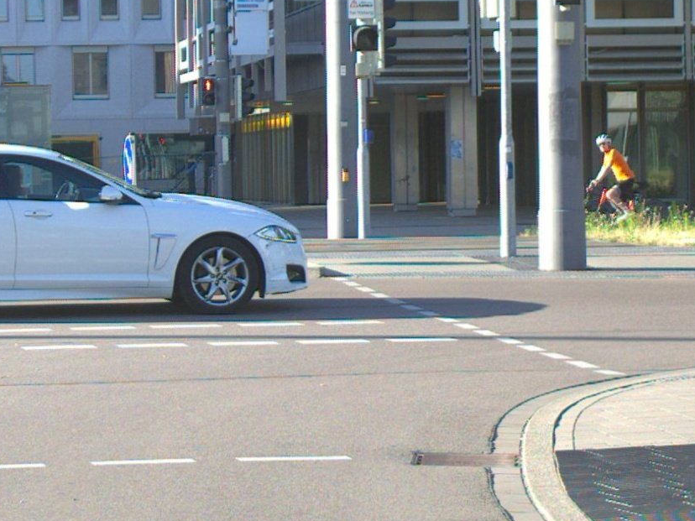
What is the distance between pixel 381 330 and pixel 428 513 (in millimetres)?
10666

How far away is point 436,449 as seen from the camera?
1407cm

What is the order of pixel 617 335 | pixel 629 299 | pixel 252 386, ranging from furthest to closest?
pixel 629 299 > pixel 617 335 > pixel 252 386

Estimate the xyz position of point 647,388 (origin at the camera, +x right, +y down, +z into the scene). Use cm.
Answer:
(182, 77, 1760)

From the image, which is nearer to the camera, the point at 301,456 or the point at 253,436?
the point at 301,456

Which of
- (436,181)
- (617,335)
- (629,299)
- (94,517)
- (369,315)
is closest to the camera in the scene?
(94,517)

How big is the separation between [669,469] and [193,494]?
2.37 meters

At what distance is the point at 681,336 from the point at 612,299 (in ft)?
11.4

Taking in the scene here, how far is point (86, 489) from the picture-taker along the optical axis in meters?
12.5

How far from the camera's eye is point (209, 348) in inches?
807

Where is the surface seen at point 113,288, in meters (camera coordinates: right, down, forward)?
(-1.95, 0.23, 23.96)

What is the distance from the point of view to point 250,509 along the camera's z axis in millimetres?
11838

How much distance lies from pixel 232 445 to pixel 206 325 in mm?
8691

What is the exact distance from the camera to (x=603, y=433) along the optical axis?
48.8 ft

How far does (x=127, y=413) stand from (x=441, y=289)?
1105 cm

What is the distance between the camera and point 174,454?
45.3ft

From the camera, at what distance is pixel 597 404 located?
16348 mm

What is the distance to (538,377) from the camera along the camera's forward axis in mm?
18347

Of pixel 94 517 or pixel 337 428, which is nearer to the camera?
pixel 94 517

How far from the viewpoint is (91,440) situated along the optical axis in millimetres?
14390

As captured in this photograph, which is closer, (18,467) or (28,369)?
(18,467)

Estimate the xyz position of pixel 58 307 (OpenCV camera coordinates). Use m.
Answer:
(-2.51, 0.41, 24.88)

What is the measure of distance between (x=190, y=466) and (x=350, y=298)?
12478mm
